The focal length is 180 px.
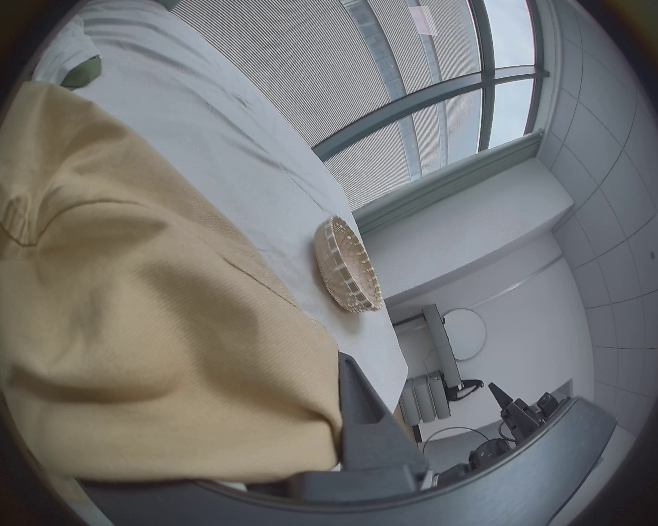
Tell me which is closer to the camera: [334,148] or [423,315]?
[334,148]

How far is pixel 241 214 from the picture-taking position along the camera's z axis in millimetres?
255

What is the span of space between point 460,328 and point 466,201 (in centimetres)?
155.6

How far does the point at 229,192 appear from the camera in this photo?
0.248 metres

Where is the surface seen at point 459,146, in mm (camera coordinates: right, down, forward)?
(1213, -1077, 1219)

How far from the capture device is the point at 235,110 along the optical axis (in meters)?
0.351

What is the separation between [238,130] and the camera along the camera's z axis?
12.76 inches

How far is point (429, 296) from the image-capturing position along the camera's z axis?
203.0 centimetres

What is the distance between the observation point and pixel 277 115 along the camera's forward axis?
0.694 meters

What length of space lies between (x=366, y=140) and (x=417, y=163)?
58.9cm

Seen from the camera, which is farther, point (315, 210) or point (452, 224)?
point (452, 224)

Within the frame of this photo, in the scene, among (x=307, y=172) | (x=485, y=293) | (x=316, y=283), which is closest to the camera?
(x=316, y=283)

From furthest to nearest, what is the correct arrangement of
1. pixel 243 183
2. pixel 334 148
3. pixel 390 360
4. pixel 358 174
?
1. pixel 358 174
2. pixel 334 148
3. pixel 390 360
4. pixel 243 183

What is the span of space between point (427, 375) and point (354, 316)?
7.137 ft

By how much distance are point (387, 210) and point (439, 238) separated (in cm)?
61.1

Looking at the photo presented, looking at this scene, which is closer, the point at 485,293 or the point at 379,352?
the point at 379,352

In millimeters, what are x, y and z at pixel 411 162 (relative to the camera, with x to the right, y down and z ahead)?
(739, -888, 1348)

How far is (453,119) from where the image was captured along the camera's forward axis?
983 millimetres

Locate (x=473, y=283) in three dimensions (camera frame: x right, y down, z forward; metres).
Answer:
(1.823, 0.256, 1.828)

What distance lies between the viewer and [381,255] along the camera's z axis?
1856 mm

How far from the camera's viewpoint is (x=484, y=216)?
1.422 meters

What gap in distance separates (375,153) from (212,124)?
1.282 meters

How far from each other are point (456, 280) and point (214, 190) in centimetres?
240.6
